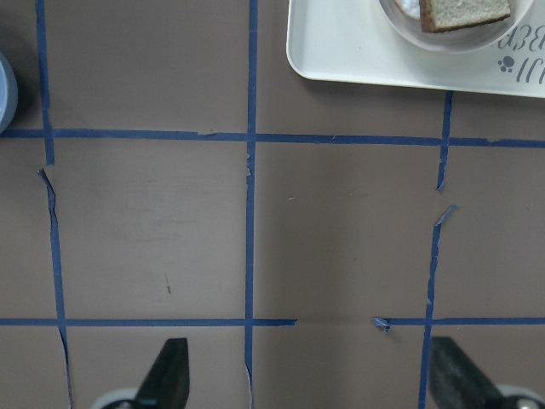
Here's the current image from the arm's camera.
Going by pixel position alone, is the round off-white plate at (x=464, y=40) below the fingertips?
no
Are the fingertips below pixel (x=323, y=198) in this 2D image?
yes
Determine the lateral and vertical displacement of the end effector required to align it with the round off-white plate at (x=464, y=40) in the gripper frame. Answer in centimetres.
right by 20.8 cm / up by 21.7 cm
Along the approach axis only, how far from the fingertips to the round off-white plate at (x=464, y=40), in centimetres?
33.2 cm
